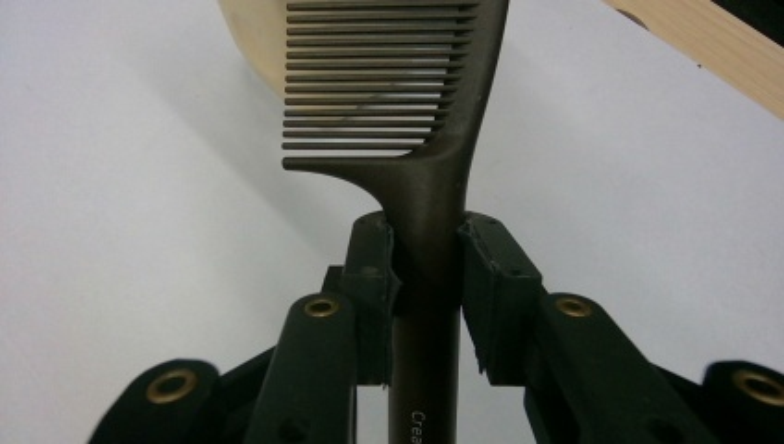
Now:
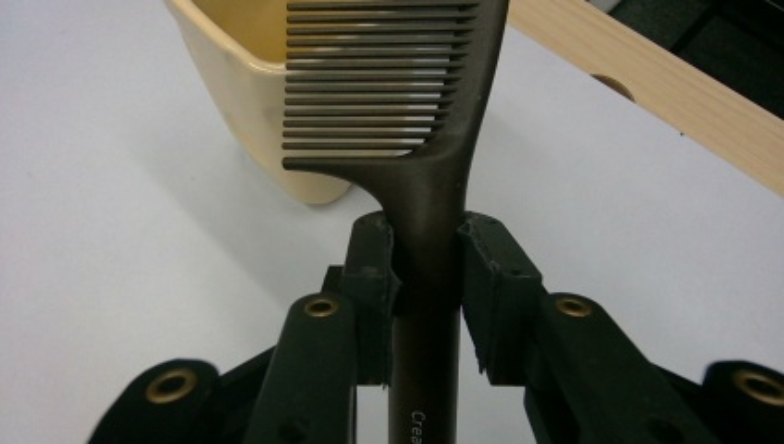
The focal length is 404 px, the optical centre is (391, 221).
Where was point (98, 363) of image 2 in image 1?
[106, 270]
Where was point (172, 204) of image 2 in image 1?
[177, 119]
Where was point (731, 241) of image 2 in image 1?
[742, 172]
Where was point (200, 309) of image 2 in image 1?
[207, 222]
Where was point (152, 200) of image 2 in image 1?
[156, 114]
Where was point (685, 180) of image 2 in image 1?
[699, 111]
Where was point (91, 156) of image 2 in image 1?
[91, 68]
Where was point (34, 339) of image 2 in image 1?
[40, 245]
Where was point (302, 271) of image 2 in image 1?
[310, 187]
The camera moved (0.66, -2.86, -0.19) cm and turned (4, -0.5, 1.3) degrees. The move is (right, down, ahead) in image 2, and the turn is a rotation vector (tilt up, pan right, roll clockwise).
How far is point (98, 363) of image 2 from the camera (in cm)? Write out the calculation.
In image 1: (106, 270)
Lens distortion: small
With the camera's turn undone = (106, 270) rotated by (-4, 0.5, -1.3) degrees = (110, 305)
Parallax in y = 305 - 363 = -58 px
Pixels from centre = 305 - 221 = 84 px
Depth = (focal length * move down - pixels from centre * move ahead) / parallax = (404 * (-2.86) - 84 * (-0.19)) / (-58) = (-1155.44 - (-15.96)) / (-58) = -1139.48 / (-58) = 19.6 cm
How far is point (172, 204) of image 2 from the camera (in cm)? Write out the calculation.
In image 1: (177, 119)
Lens distortion: small
With the camera's turn undone = (177, 119) rotated by (-4, 0.5, -1.3) degrees = (183, 154)
Parallax in y = 154 - 204 = -50 px
Pixels from centre = 154 - 221 = -67 px
Depth = (focal length * move down - pixels from centre * move ahead) / parallax = (404 * (-2.86) - (-67) * (-0.19)) / (-50) = (-1155.44 - 12.73) / (-50) = -1168.17 / (-50) = 23.4 cm
